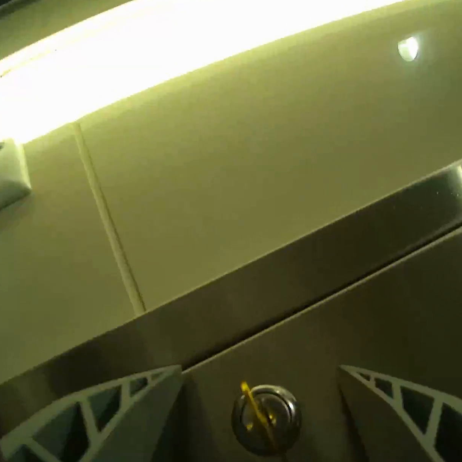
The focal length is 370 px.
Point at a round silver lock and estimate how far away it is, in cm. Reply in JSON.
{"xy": [277, 403], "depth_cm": 11.8}
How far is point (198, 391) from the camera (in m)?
0.12
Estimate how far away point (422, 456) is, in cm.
7.1
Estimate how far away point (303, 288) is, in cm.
13.4
